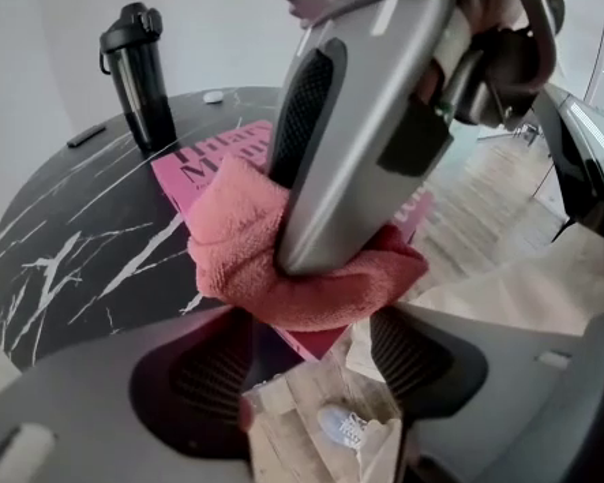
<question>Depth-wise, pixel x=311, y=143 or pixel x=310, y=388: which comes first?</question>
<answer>Pixel x=311, y=143.</answer>
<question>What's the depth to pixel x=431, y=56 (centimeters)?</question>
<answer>4 cm.</answer>
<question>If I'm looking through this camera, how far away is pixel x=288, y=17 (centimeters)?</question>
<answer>53 cm.</answer>
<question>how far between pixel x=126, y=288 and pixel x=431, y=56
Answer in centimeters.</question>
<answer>22 cm.</answer>
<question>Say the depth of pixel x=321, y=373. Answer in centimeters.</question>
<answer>69 cm.</answer>
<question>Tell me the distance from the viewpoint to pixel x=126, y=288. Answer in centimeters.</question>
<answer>14 cm.</answer>
